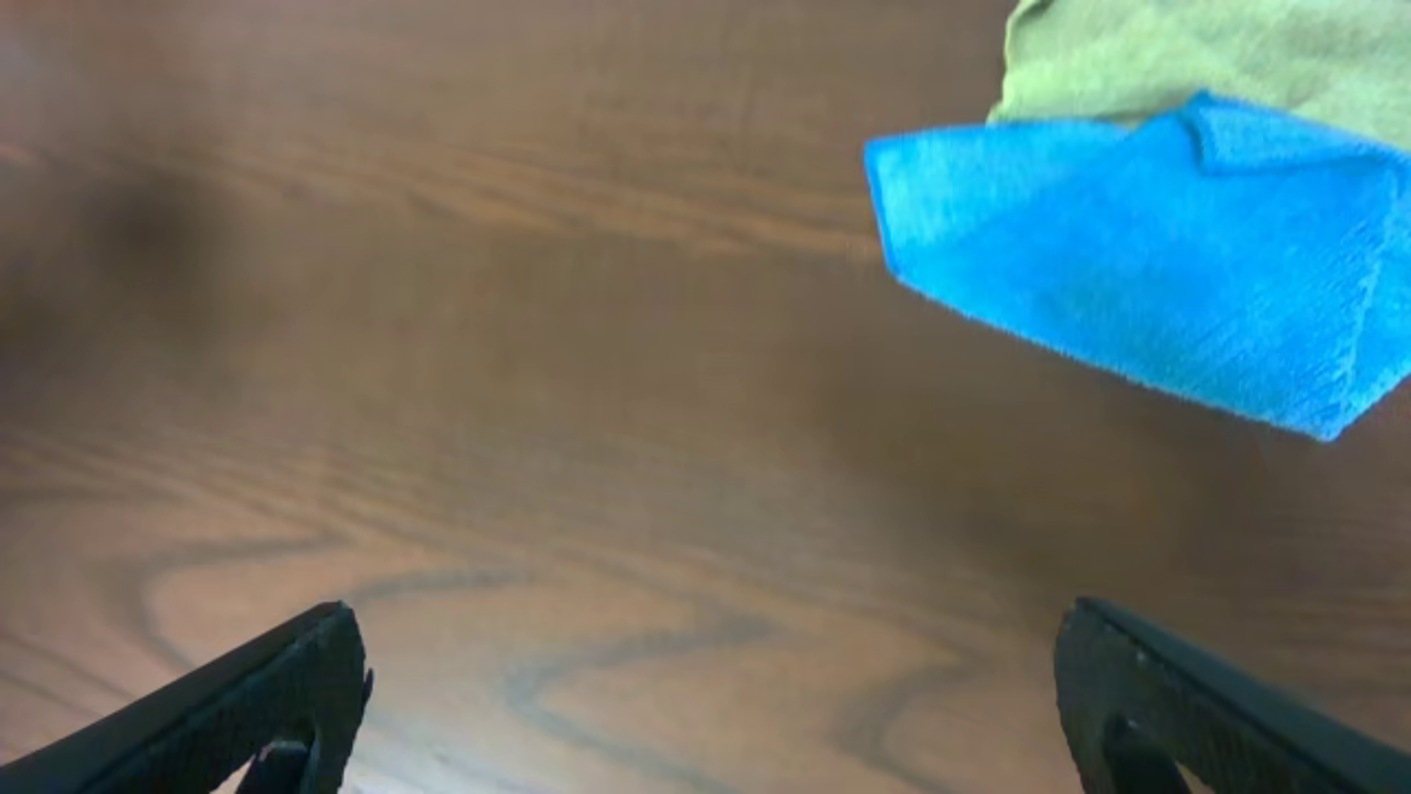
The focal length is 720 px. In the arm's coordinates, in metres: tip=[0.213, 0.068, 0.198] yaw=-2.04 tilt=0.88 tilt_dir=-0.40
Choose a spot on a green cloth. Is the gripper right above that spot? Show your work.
Green cloth: at (1110, 58)
Where the gripper would land: (750, 712)
Gap right in the picture ≈ 0.184 m
Gap up in the picture ≈ 0.286 m
Picture right, in the arm's axes = (cos(yaw), sin(yaw)) = (cos(-2.04), sin(-2.04)) = (-0.452, -0.892)
Picture up, in the arm's axes = (-sin(yaw), cos(yaw)) = (0.892, -0.452)
Move = gap right * picture right + gap up * picture up = 0.184 * (-0.452, -0.892) + 0.286 * (0.892, -0.452) = (0.172, -0.293) m
Target = tip + move = (0.213, 0.068) + (0.172, -0.293) = (0.385, -0.225) m
Distance to move = sqrt(0.172^2 + (-0.293)^2) = 0.340 m
Lined up (within 0.02 m)? 0.340 >= 0.02, so no
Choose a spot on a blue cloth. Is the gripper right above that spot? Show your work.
Blue cloth: at (1182, 250)
Where the gripper would land: (750, 712)
Gap right in the picture ≈ 0.202 m
Gap up in the picture ≈ 0.189 m
Picture right, in the arm's axes = (cos(yaw), sin(yaw)) = (cos(-2.04), sin(-2.04)) = (-0.452, -0.892)
Picture up, in the arm's axes = (-sin(yaw), cos(yaw)) = (0.892, -0.452)
Move = gap right * picture right + gap up * picture up = 0.202 * (-0.452, -0.892) + 0.189 * (0.892, -0.452) = (0.077, -0.266) m
Target = tip + move = (0.213, 0.068) + (0.077, -0.266) = (0.290, -0.198) m
Distance to move = sqrt(0.077^2 + (-0.266)^2) = 0.277 m
Lined up (within 0.02 m)? 0.277 >= 0.02, so no
